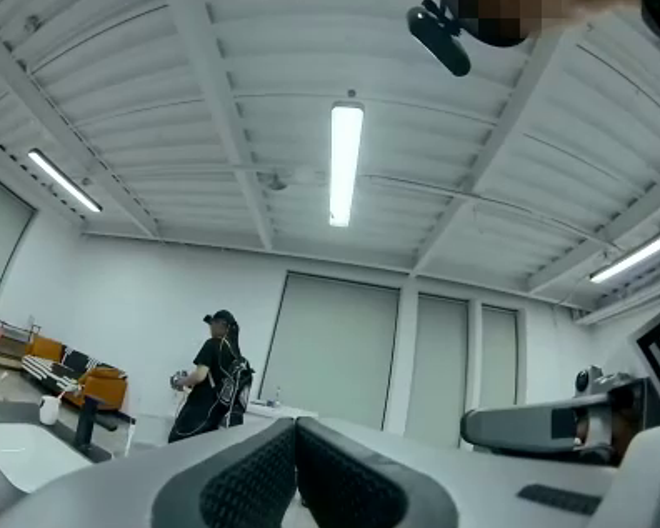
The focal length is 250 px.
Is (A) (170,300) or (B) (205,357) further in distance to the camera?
(A) (170,300)

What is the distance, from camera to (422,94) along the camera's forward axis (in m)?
1.51

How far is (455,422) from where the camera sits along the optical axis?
2.79 metres

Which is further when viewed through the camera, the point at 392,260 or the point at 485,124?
the point at 392,260

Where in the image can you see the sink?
(25, 453)

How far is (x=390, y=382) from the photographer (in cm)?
292.7

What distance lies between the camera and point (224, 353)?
1.72 meters

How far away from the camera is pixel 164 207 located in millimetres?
2988

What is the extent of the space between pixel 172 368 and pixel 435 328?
3.59 meters

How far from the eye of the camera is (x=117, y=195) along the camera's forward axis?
2.54 m

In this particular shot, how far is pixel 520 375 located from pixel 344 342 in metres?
2.60

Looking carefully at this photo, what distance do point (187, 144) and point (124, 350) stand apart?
2954 mm

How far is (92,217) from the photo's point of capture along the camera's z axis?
3.32 m

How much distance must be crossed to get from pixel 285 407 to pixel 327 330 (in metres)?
1.11

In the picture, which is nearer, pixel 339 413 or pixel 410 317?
pixel 339 413

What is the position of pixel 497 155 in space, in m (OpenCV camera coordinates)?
(1.161, -0.762, 1.589)

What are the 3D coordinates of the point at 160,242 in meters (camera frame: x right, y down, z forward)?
(-2.708, -0.419, 3.553)

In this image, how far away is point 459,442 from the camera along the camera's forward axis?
2678 mm
